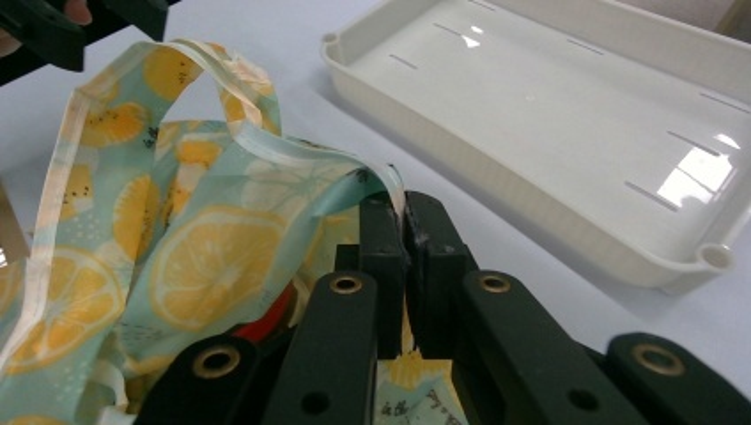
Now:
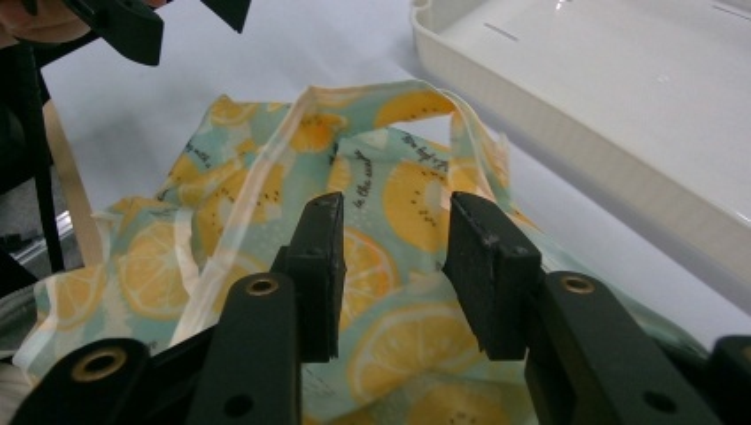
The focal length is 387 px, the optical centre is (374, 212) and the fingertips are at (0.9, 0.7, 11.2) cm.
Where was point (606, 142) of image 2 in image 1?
[484, 155]
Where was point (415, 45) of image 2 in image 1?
[329, 75]
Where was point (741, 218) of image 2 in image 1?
[591, 218]
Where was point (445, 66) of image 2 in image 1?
[353, 93]
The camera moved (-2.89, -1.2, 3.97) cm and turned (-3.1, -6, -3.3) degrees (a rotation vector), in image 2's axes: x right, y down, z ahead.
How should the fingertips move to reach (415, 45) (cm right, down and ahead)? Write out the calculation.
Match in image 1: (329, 75)
Lens distortion: small
With the camera's turn undone = (329, 75) rotated by (3.1, 6, 3.3) degrees = (378, 51)
Shift in x = 378 - 415 = -37 px
Pixels from centre = 378 - 374 = 4 px
Depth = (focal length * move right - pixels from centre * move ahead) / shift = (387 * (-2.89) - 4 * 3.97) / (-37) = (-1118.43 - 15.88) / (-37) = -1134.31 / (-37) = 30.7 cm
Right of the camera = (x - centre x) * depth / focal length = (415 - 374) * 30.7 / 387 = 3.3 cm
Down from the camera = (y - centre y) * depth / focal length = (45 - 212) * 30.7 / 387 = -13.2 cm
From the fingertips = (right, down, depth) - fingertips = (3.3, -13.2, 30.7) - (0.9, 0.7, 11.2) = (2.4, -13.9, 19.5) cm
Between the fingers? no
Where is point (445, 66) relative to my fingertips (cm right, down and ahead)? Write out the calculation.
Match in image 1: (353, 93)
Lens distortion: small
With the camera's turn undone = (353, 93) rotated by (3.1, 6, 3.3) degrees = (401, 70)
Shift in x = 401 - 445 = -44 px
Pixels from centre = 401 - 374 = 27 px
Depth = (focal length * move right - pixels from centre * move ahead) / shift = (387 * (-2.89) - 27 * 3.97) / (-44) = (-1118.43 - 107.19) / (-44) = -1225.62 / (-44) = 27.9 cm
Right of the camera = (x - centre x) * depth / focal length = (445 - 374) * 27.9 / 387 = 5.1 cm
Down from the camera = (y - centre y) * depth / focal length = (66 - 212) * 27.9 / 387 = -10.5 cm
From the fingertips = (right, down, depth) - fingertips = (5.1, -10.5, 27.9) - (0.9, 0.7, 11.2) = (4.2, -11.2, 16.7) cm
Between the fingers? no
